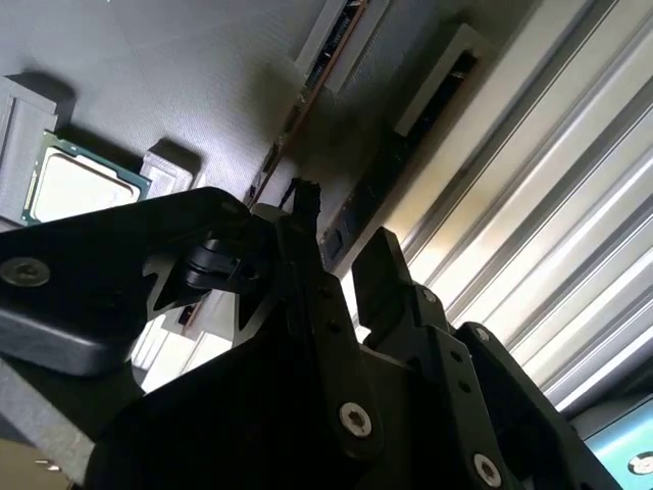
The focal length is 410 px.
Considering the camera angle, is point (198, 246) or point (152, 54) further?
point (152, 54)

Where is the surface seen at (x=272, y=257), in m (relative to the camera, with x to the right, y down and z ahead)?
(-0.014, 0.004, 0.108)

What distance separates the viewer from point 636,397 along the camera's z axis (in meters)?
0.209

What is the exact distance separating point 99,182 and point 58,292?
8.9 centimetres

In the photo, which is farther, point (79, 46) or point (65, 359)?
point (79, 46)

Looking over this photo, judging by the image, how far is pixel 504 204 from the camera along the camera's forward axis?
0.172 m

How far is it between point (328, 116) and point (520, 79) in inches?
2.90

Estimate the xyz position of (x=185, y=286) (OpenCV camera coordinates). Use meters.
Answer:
(-0.034, 0.010, 0.099)

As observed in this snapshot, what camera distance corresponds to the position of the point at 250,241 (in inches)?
4.36

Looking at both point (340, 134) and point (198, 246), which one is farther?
point (340, 134)

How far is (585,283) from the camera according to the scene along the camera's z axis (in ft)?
0.634

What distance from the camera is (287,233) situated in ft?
0.371

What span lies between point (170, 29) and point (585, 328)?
0.230m

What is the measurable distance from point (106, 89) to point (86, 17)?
0.071 feet

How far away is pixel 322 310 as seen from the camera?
8.3 cm

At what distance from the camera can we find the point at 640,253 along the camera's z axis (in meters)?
0.187

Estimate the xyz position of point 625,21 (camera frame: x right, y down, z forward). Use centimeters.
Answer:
(10.6, -7.9, 14.2)

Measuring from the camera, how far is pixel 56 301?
6.3 cm

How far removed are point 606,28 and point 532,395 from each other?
0.134 m

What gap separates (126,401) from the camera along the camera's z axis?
63 mm

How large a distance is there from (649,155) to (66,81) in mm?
224

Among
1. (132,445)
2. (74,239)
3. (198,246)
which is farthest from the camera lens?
(198,246)

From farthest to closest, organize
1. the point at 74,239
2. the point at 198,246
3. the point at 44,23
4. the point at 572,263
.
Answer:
the point at 572,263
the point at 44,23
the point at 198,246
the point at 74,239
